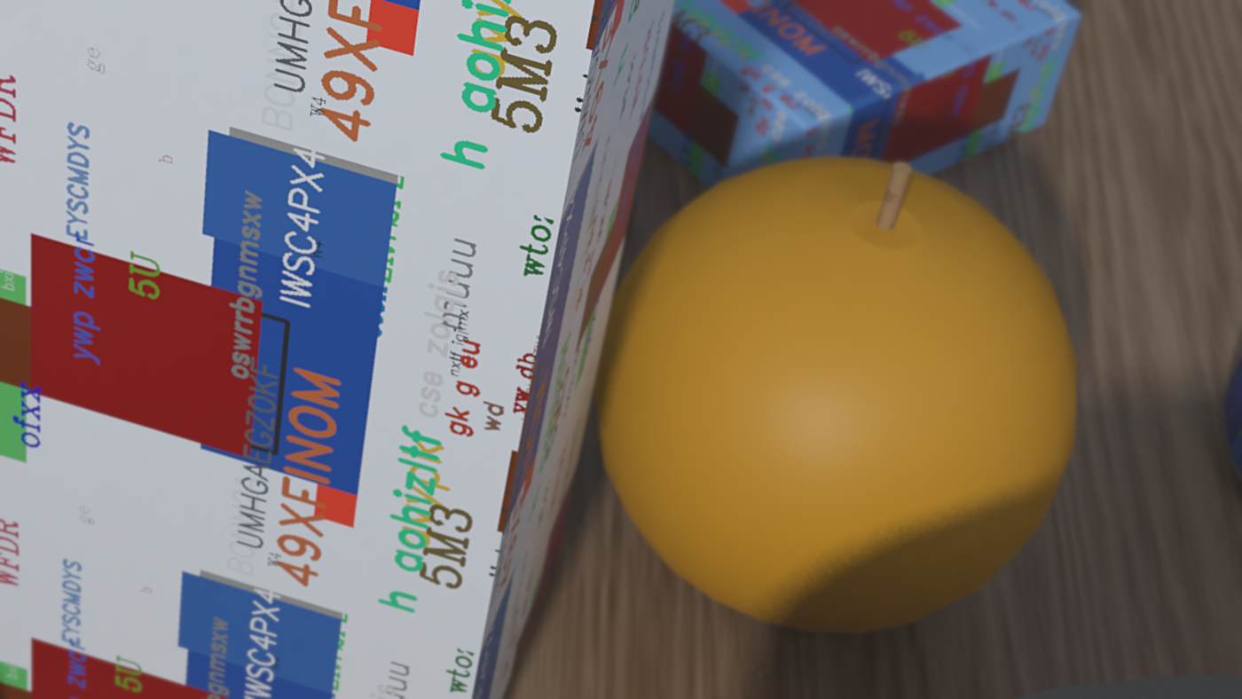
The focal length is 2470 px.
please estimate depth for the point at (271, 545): The depth is 0.300 meters.
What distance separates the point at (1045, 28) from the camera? Roughly 0.453 meters.
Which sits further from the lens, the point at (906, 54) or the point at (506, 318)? The more distant is the point at (906, 54).
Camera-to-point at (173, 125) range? I'd say 0.261 meters.
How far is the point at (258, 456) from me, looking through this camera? It's about 0.290 meters away.
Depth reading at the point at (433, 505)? It's 0.288 meters away.
